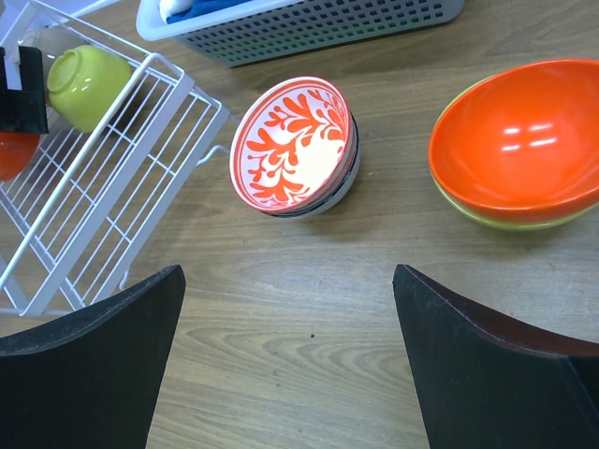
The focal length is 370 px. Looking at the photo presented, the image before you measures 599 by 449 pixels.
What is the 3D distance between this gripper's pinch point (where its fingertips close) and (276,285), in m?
0.20

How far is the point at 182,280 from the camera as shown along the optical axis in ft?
0.49

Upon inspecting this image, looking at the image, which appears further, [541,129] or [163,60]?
[163,60]

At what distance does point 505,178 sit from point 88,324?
25.1 cm

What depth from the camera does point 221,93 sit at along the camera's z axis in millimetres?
451

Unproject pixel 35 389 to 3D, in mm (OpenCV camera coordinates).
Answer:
(-50, 31, 68)

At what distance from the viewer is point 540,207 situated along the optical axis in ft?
0.62

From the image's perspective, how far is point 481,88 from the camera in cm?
24.7

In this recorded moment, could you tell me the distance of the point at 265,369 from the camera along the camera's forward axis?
12.79 inches

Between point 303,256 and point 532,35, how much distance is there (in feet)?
0.89

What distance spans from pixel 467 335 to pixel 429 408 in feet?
0.13

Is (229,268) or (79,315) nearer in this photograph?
(79,315)

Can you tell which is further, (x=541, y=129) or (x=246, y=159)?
(x=246, y=159)

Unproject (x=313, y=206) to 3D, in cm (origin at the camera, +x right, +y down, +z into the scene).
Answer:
(0.8, -1.5, 27.9)

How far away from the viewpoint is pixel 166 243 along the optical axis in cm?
42.0

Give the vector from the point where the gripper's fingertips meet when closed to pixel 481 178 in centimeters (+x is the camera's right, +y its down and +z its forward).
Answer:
(12.7, -5.2, 9.8)

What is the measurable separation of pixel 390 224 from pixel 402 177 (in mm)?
44

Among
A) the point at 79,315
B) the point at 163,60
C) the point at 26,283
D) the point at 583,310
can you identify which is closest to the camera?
the point at 79,315

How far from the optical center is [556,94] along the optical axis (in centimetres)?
23.1

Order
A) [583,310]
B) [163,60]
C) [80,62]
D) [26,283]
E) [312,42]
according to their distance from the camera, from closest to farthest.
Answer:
[583,310]
[163,60]
[312,42]
[80,62]
[26,283]

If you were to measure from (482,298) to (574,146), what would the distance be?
0.384 feet

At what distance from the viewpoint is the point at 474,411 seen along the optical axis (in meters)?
0.08

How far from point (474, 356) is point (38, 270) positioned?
0.59m

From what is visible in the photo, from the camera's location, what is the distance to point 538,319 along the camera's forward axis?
24.9 cm

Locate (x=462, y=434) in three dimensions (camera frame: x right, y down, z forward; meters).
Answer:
(0.038, 0.050, 0.087)

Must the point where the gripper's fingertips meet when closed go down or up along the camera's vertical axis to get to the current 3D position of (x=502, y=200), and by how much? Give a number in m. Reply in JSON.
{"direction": "up", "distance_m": 0.036}

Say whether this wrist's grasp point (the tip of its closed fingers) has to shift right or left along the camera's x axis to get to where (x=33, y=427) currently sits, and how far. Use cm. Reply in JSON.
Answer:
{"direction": "left", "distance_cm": 4.5}
